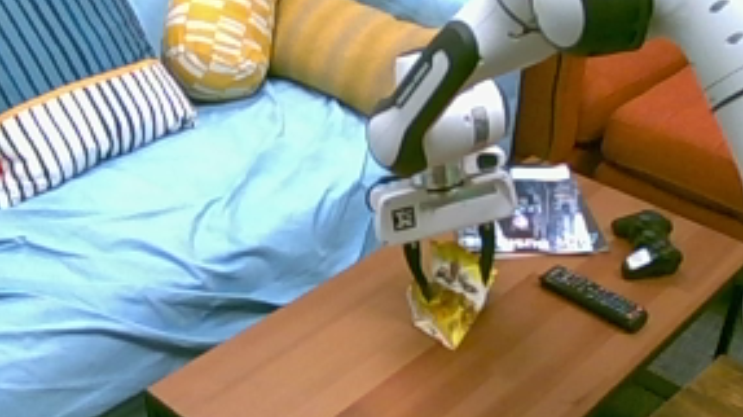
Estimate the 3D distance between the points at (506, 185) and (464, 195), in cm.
5.8
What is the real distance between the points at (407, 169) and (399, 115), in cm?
6.9
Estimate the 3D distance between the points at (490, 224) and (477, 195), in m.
0.05
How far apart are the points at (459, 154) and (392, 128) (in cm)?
9.8
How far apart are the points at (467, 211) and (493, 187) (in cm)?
4.7
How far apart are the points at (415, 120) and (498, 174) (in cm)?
25.2
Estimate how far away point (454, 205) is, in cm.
139.5
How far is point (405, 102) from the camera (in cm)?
117.1
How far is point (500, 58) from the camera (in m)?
1.07
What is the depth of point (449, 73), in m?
1.10
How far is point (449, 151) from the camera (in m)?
1.23
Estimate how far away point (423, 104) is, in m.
1.15
